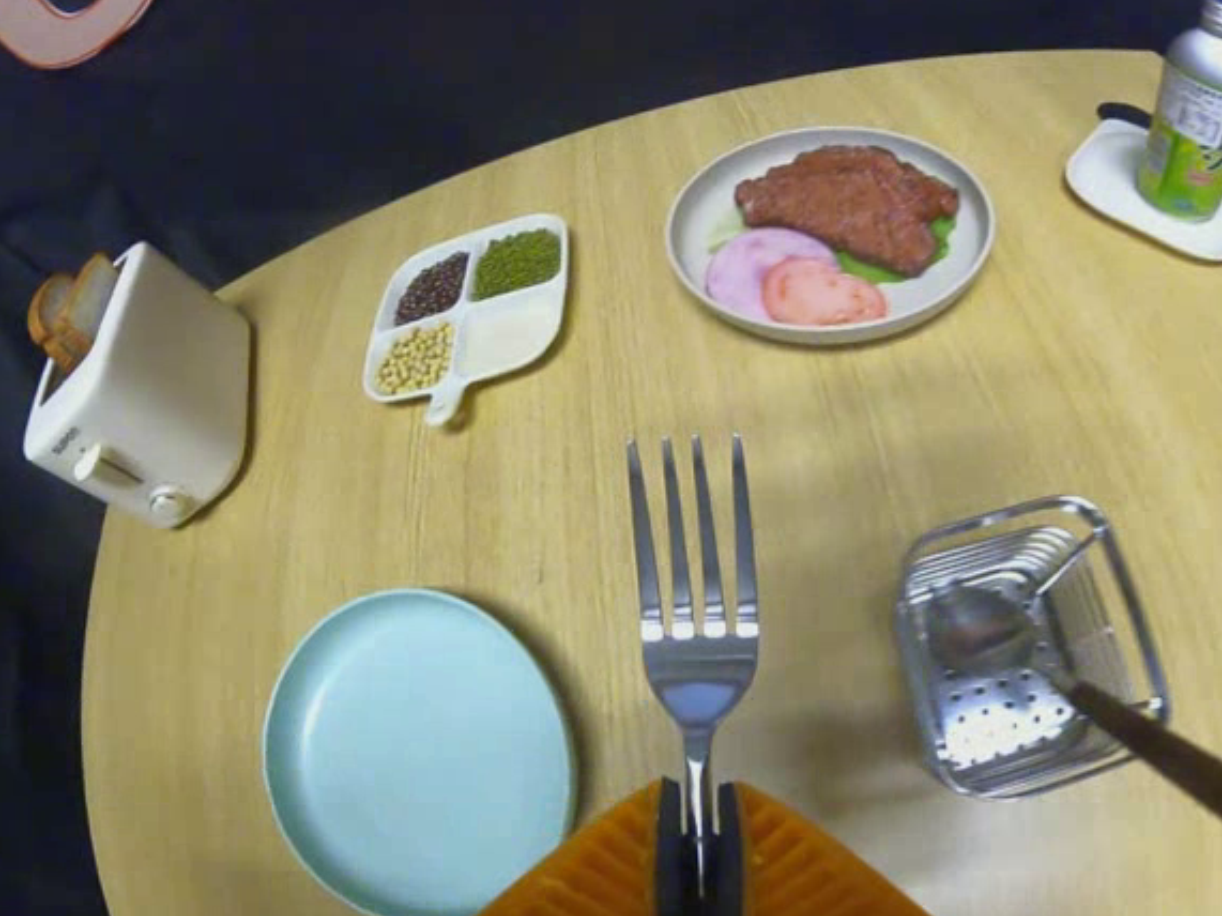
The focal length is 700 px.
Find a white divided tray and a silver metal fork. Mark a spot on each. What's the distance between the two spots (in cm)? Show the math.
White divided tray: pixel (506, 330), depth ~ 43.3 cm
Silver metal fork: pixel (696, 651), depth ~ 14.1 cm
Offset in the image plane ~ 20.8 cm
Depth offset = 43.3 - 14.1 = 29.2 cm
Distance = sqrt(offset in the image plane**2 + depth offset**2) = sqrt(20.8**2 + 29.2**2) = 35.9 cm
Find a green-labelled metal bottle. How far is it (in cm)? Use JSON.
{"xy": [1210, 88], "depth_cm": 23.0}
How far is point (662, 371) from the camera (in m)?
0.398
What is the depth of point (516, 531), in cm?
38.0
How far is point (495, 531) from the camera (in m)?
0.384
